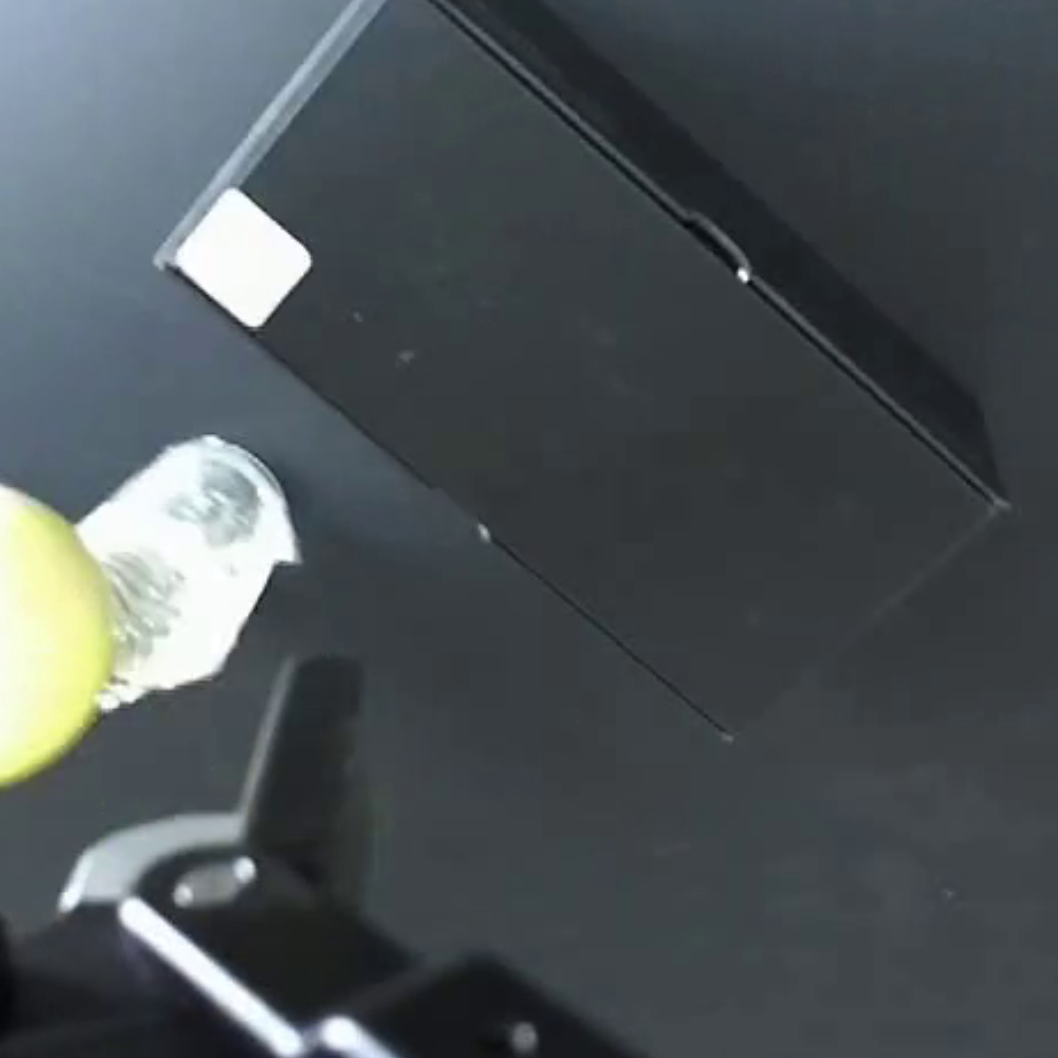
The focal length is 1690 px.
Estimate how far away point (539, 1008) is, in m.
0.095
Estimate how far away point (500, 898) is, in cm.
59.3
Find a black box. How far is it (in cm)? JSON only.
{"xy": [601, 339], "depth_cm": 41.9}
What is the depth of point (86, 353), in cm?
53.1
